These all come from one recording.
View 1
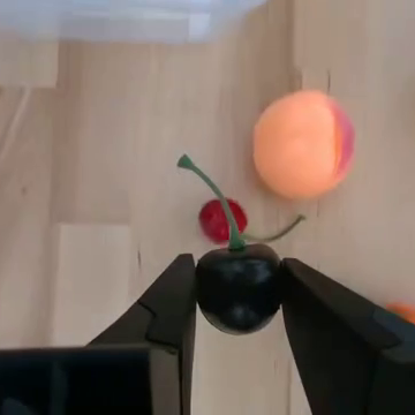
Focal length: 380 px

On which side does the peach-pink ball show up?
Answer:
Right
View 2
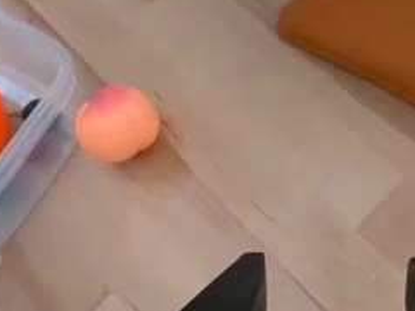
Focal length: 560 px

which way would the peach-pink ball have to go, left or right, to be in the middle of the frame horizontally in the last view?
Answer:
Right
